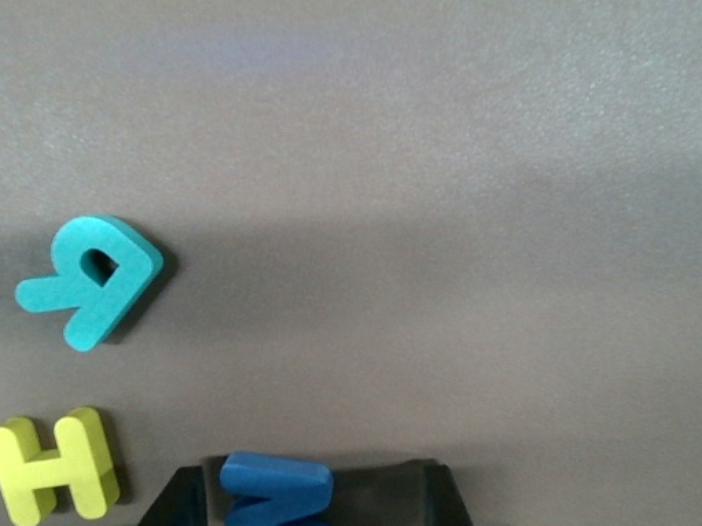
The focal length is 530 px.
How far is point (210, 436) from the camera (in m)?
0.154
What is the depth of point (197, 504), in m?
0.146
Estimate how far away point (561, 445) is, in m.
0.151
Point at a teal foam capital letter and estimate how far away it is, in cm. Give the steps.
Position in the image: (81, 286)
Endpoints: (63, 310), (128, 227)
Size in the image = sqrt((128 - 63)^2 + (310 - 227)^2) = 105 px
Real size: about 2.9 cm
Depth = focal length * real size / size in the image = 530 * 2.9 / 105 = 14.6 cm
